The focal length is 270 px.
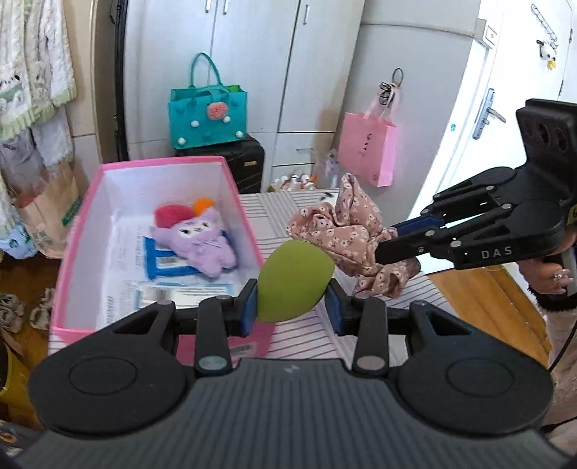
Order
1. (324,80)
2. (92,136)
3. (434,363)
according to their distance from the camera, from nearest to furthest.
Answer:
(434,363) < (92,136) < (324,80)

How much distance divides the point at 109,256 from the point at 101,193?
0.10m

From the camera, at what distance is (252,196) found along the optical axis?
538 millimetres

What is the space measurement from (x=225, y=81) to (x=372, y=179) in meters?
0.74

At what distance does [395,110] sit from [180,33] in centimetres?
91.9

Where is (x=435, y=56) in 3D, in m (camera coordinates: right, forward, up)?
(0.531, 0.744, 0.607)

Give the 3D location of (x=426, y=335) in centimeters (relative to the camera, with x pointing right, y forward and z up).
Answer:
(4.2, 7.1, -3.5)

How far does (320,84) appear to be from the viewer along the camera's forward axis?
3.888 ft

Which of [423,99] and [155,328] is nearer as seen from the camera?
[155,328]

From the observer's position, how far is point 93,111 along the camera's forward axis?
87.6 centimetres

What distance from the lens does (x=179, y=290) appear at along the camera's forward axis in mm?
301

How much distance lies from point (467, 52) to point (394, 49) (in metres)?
0.39

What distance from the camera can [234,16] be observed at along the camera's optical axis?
2.697ft

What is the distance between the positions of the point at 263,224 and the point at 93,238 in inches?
11.08

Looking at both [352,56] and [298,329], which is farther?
[352,56]

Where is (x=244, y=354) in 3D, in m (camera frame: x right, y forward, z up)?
(-0.047, 0.249, -0.135)

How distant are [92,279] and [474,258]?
38.0cm

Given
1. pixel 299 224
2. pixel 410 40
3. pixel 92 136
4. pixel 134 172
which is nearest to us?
pixel 299 224

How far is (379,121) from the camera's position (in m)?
1.00

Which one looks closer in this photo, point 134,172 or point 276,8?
point 134,172

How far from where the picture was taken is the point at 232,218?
0.36 m

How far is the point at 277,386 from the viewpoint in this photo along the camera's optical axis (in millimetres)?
50

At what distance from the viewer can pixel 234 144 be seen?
102.9 centimetres
